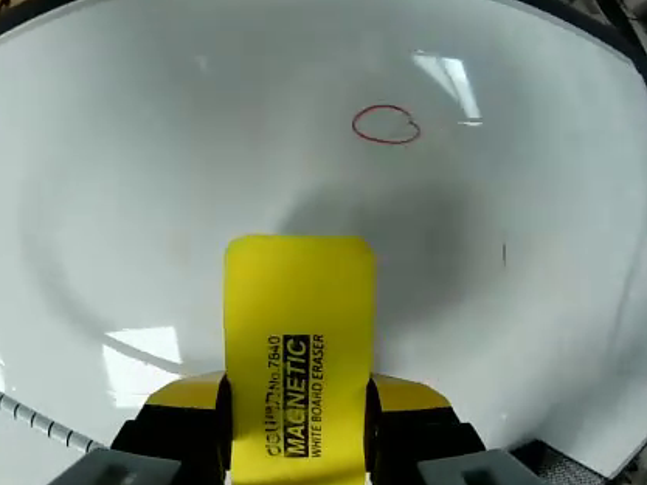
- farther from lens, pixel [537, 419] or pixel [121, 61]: Pixel [537, 419]
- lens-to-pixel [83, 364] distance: 14.5 centimetres
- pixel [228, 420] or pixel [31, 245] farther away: Pixel [31, 245]
